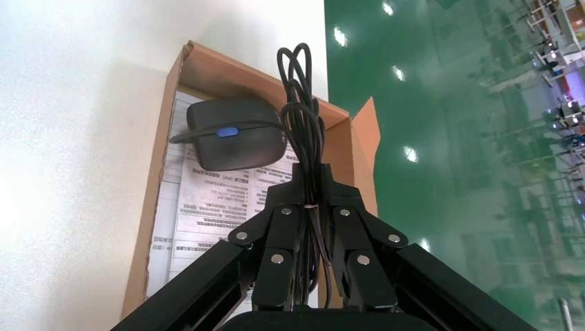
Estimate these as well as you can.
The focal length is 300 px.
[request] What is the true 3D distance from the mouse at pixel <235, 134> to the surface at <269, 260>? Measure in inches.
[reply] about 6.3in
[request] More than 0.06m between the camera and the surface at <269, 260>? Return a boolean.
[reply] true
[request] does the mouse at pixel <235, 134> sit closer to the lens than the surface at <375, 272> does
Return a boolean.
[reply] false
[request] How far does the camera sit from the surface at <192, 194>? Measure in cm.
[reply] about 24.0cm
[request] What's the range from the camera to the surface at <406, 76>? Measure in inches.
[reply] about 80.2in
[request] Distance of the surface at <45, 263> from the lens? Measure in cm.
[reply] about 18.2cm
